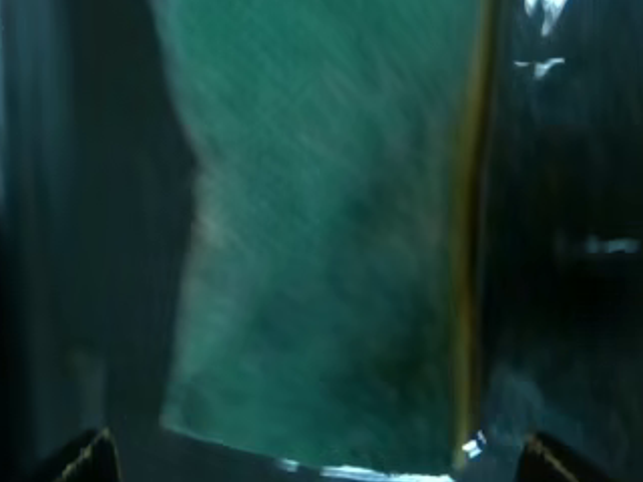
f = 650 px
(1) So how far away from us is the green sponge @ (330, 187) in this picture? Answer in cm.
Solution: Roughly 11.0 centimeters.
(2) Please verify whether the lens is less than 7.5 centimeters from point (477, 270). (yes/no)
Solution: No.
(3) Point (236, 173) and point (111, 77): which of them is farther from the lens?
Solution: Point (111, 77).
(4) Give me the depth of point (191, 320). Answer in cm.
Solution: Roughly 12.4 centimeters.
